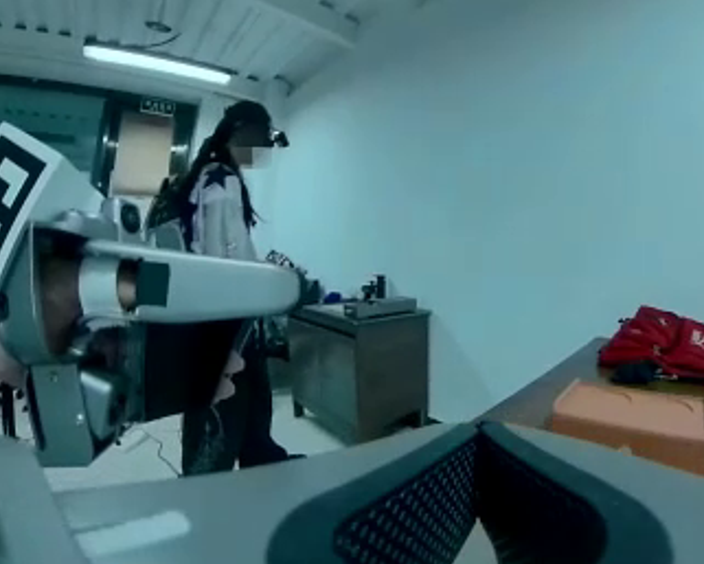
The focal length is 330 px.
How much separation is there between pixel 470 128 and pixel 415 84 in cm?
57.8

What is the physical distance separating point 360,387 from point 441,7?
7.185ft

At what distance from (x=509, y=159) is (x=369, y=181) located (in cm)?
104.5

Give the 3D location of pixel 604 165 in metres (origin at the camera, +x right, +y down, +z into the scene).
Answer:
(0.897, -0.447, 0.933)

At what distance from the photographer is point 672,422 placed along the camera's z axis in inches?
11.48

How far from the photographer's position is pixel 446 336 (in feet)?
5.396

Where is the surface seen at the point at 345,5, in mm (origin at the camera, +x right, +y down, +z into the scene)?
(-213, -2055, 2159)

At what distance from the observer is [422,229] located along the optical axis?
5.771ft

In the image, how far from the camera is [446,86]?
5.210ft

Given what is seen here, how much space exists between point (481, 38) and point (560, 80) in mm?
577

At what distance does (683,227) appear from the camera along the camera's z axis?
2.327ft

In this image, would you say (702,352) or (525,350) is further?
(525,350)

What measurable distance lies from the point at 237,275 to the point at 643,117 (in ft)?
4.454

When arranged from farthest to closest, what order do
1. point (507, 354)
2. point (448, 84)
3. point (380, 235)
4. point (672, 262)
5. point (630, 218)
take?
point (380, 235) → point (448, 84) → point (507, 354) → point (630, 218) → point (672, 262)

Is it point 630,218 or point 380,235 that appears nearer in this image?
point 630,218

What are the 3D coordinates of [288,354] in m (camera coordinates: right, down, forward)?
(-0.406, 0.447, 2.172)

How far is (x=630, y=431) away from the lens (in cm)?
31.5

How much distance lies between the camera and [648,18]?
703 mm

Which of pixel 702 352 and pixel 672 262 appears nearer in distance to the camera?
pixel 702 352

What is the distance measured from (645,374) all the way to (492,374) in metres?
0.889

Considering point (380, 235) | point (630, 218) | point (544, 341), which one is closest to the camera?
point (630, 218)

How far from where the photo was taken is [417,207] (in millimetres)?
1781

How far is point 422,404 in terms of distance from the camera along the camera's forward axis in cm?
174.5
